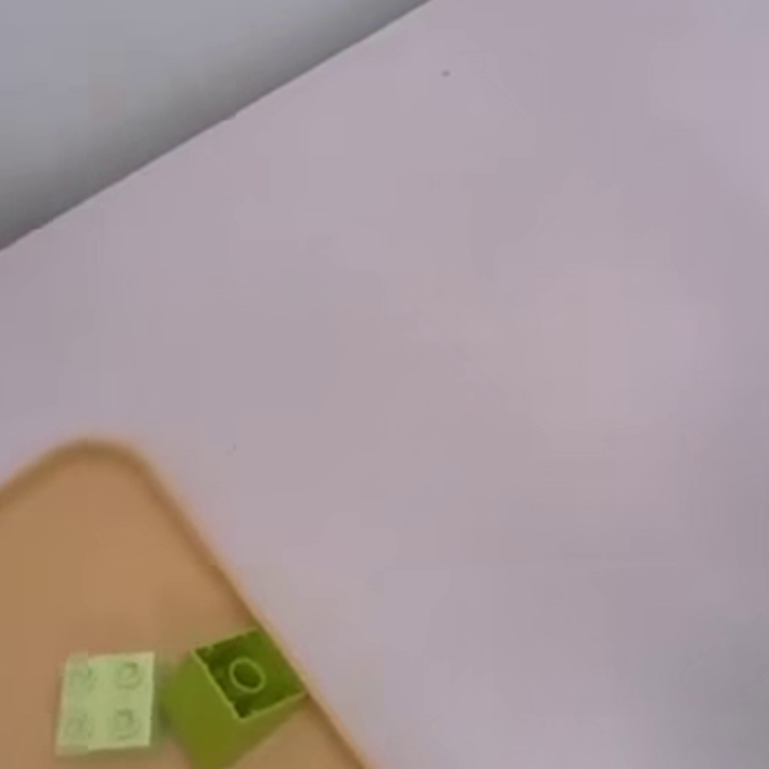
**From the camera's view, which way should the pale green block at <110, 705> be slid if it is meant to get closer to the darker green block at <235, 696> sideways: left or right? Return JSON.**
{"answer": "right"}

**Counting pixel columns from the left edge, does the pale green block at <110, 705> come before the middle column? Return JSON.**
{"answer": "yes"}

